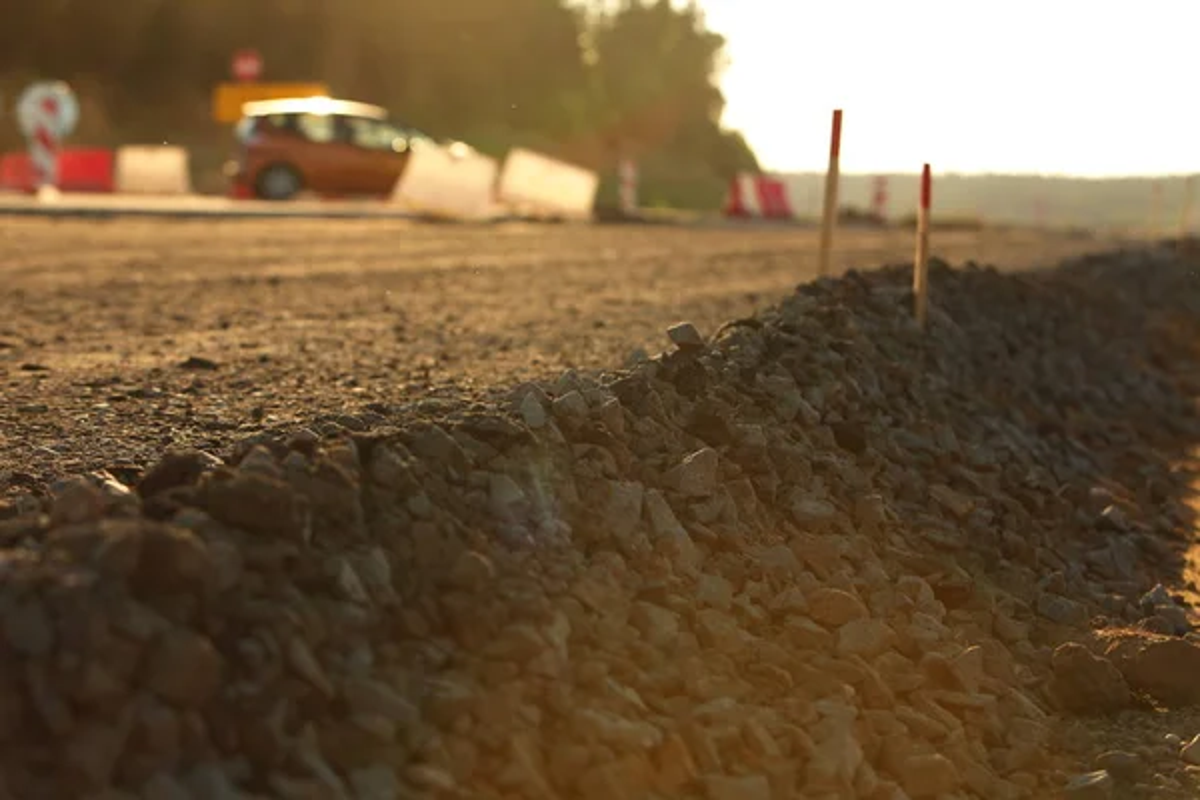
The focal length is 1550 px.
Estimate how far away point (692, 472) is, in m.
4.87
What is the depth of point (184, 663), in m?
3.07
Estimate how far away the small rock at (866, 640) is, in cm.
455.1
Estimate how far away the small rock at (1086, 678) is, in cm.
488.7
